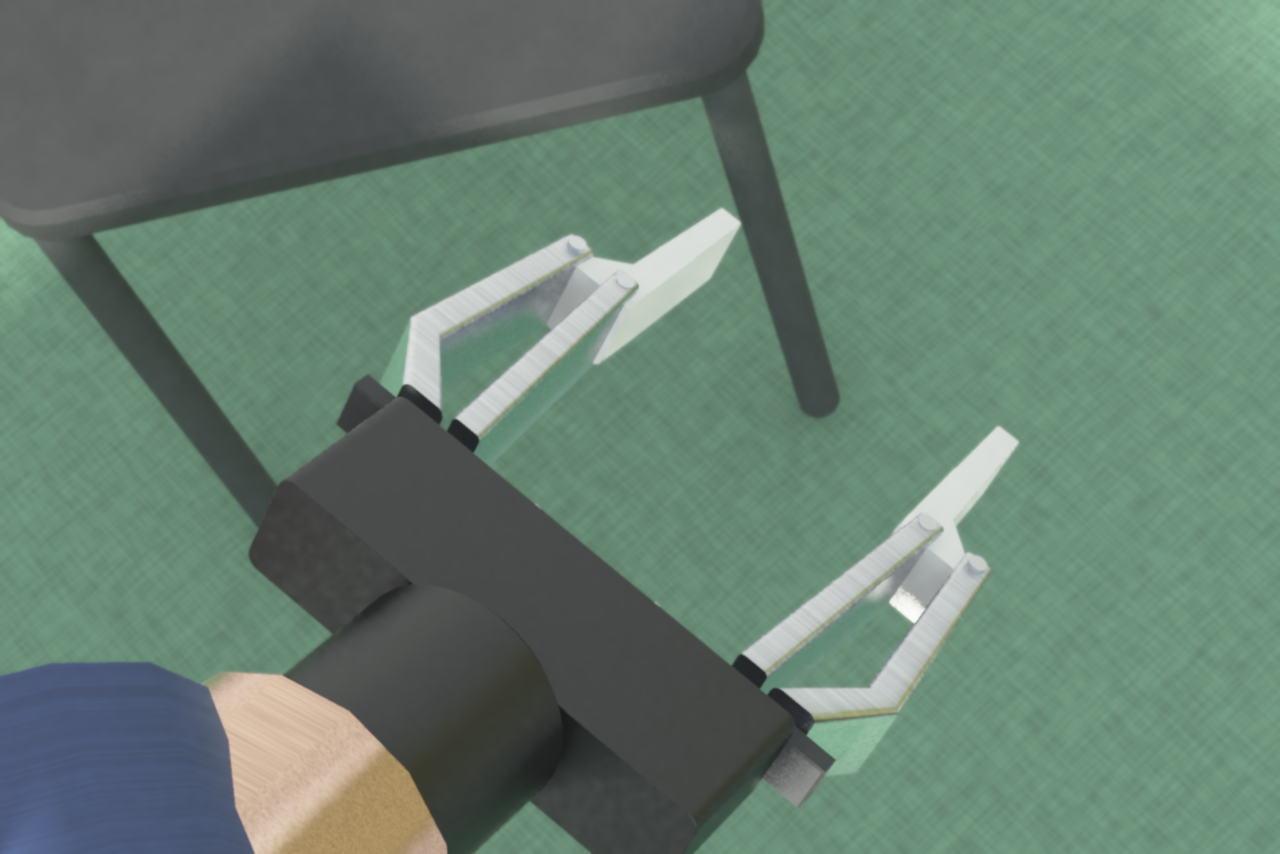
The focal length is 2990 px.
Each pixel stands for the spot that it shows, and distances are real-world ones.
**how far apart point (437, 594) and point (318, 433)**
roughly 4.8ft

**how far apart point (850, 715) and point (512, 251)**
roughly 4.8ft

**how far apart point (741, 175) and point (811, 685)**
roughly 1.3ft

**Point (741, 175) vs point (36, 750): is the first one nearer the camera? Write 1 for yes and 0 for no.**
0

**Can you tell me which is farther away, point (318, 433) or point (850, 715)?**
Point (318, 433) is deeper.

